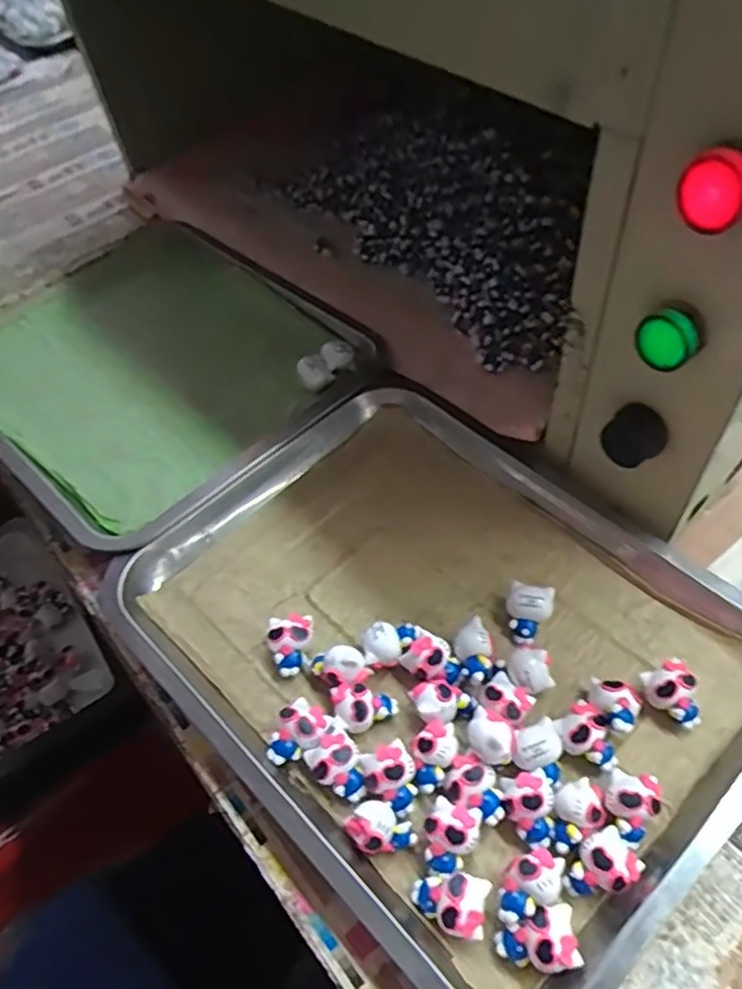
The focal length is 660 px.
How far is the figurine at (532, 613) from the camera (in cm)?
37.7
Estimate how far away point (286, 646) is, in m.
0.365
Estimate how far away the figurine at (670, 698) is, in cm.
34.7
